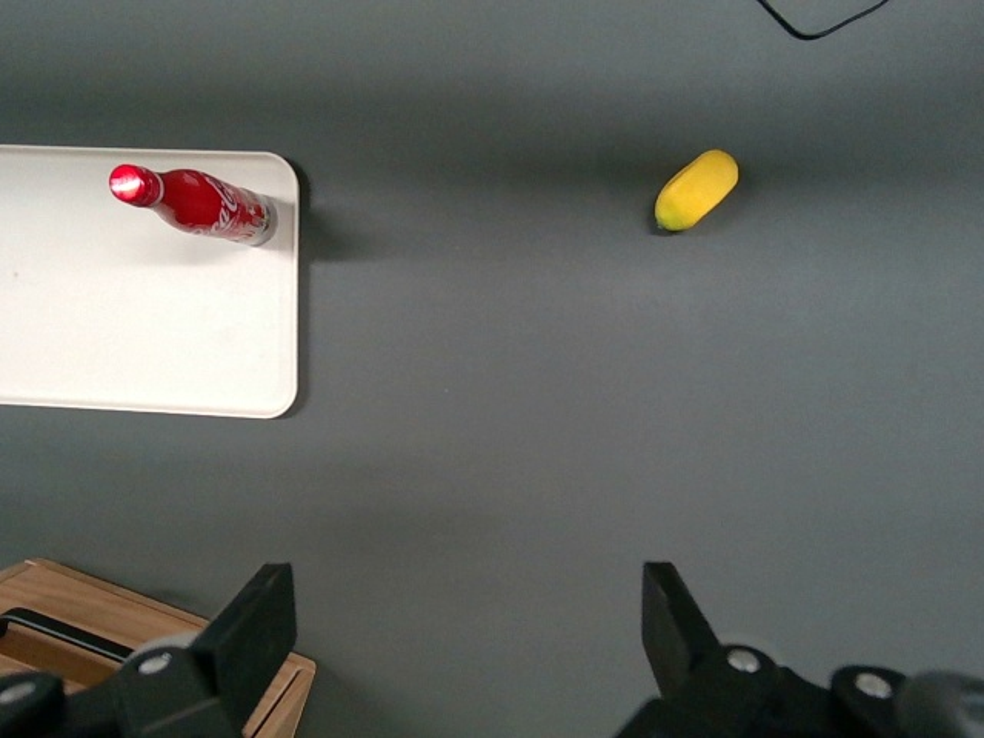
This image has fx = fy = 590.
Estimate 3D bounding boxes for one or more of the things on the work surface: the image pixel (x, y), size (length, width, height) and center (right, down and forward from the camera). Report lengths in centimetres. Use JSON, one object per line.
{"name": "yellow mango", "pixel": [700, 186], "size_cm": [8.3, 4.5, 4.5], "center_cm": [18.8, -16.5, 55.3]}

